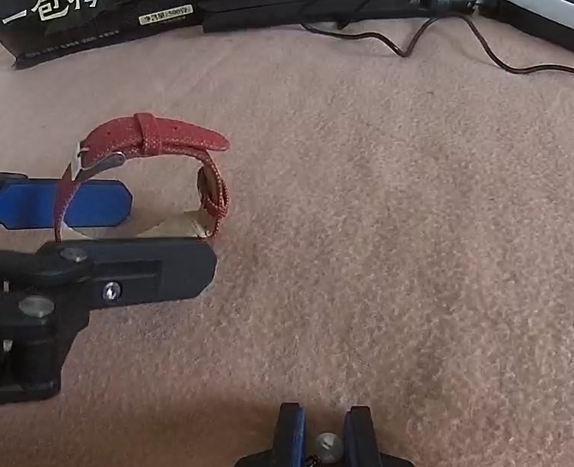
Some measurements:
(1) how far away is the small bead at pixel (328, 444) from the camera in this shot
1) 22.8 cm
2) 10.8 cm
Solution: 2
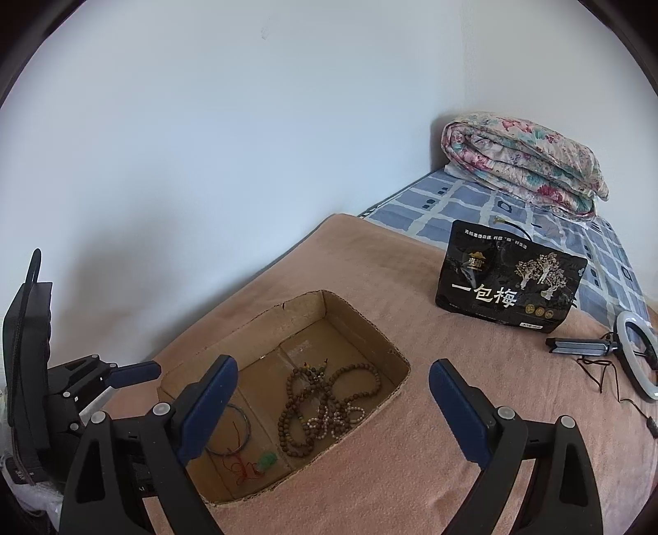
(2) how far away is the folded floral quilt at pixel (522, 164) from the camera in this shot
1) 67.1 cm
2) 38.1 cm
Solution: 1
